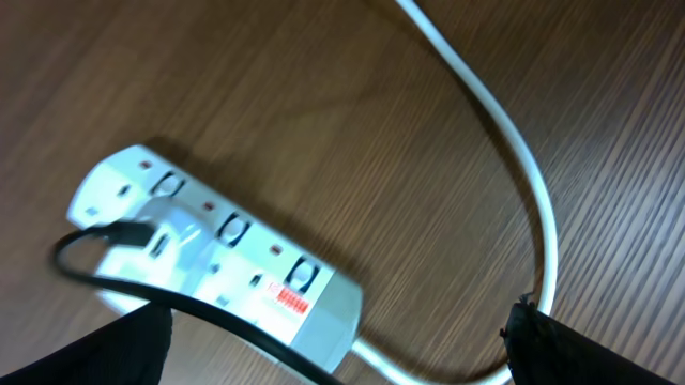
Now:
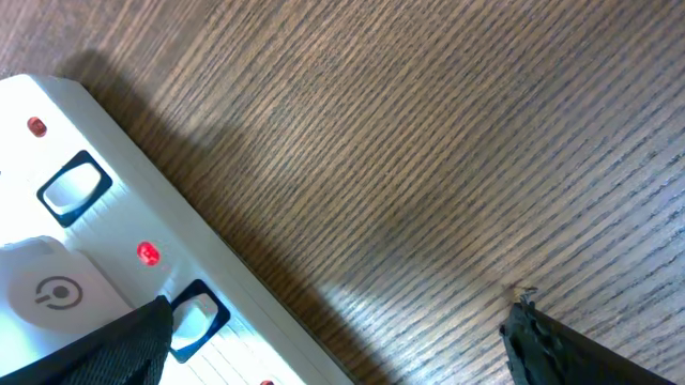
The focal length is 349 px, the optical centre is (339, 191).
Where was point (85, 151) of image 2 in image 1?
[170, 171]
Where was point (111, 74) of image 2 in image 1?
[169, 144]
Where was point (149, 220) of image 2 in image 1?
[207, 193]
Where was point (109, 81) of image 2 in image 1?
[168, 147]
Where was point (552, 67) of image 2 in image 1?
[352, 108]
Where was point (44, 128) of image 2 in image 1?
[150, 165]
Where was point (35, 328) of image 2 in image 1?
[187, 213]
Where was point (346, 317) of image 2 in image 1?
[301, 223]
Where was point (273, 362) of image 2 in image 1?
[274, 237]
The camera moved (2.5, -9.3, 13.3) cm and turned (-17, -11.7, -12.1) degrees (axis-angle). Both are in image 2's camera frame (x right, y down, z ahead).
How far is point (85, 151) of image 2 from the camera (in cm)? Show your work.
Match in image 1: (170, 171)
Lens distortion: small
With the camera's turn undone = (170, 171) rotated by (17, 11.7, 12.1) degrees = (261, 39)
Disparity in x = 261 - 85 = 176 px
Pixels from centre = 261 - 339 = -78 px
Depth = (focal length * move right - pixels from centre * move ahead) / disparity = (349 * 2.5 - (-78) * 13.3) / 176 = (872.5 - (-1037.4)) / 176 = 1909.9 / 176 = 10.9 cm
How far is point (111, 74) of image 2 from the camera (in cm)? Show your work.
Match in image 1: (169, 144)
Lens distortion: small
With the camera's turn undone = (169, 144) rotated by (17, 11.7, 12.1) degrees = (263, 10)
Disparity in x = 263 - 111 = 152 px
Pixels from centre = 263 - 339 = -76 px
Depth = (focal length * move right - pixels from centre * move ahead) / disparity = (349 * 2.5 - (-76) * 13.3) / 152 = (872.5 - (-1010.8)) / 152 = 1883.3 / 152 = 12.4 cm
